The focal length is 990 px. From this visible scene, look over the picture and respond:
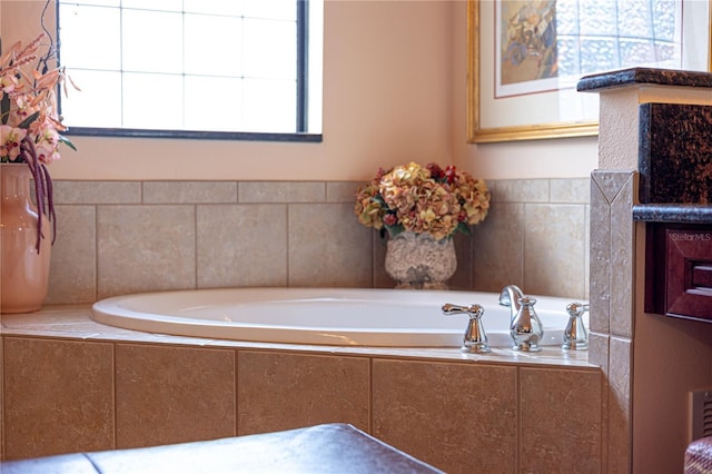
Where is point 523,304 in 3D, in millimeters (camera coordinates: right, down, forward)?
(421, 169, 2482)

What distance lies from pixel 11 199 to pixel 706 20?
2.13m

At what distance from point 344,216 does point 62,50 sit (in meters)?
1.19

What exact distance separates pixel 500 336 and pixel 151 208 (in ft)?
4.93

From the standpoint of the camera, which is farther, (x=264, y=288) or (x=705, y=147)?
(x=264, y=288)

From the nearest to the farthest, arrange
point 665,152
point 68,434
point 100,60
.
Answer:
1. point 665,152
2. point 68,434
3. point 100,60

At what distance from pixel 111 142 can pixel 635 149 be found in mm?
1911

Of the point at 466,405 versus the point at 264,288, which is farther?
the point at 264,288

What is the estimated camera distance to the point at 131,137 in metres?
3.44

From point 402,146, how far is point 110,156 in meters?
1.14

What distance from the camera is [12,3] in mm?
3270

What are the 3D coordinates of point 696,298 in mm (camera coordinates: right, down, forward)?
(689, 125, 1996)

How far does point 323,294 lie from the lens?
3.50 m

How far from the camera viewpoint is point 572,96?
10.8 ft

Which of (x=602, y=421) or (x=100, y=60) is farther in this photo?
(x=100, y=60)

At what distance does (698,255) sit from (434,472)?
1232mm

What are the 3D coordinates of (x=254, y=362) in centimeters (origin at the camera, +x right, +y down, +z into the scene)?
(-25, 31, 243)

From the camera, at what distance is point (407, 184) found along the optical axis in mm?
3557

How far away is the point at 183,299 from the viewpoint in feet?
11.0

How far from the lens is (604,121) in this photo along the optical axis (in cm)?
229

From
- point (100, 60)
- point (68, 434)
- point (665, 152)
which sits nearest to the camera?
point (665, 152)

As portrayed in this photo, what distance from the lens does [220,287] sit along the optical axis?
359 cm

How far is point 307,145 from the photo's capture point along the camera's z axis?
3.73 m
